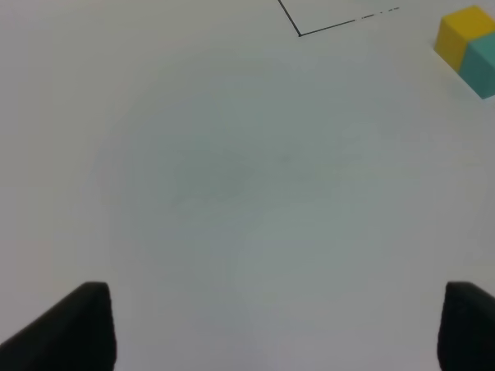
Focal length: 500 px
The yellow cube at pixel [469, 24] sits 45.4 centimetres from the camera.
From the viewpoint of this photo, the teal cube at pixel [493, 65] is 42.3 centimetres away.
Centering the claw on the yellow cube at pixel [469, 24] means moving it 18.2 centimetres right and 2.5 centimetres up.
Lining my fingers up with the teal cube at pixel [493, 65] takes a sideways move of 18.9 centimetres right.
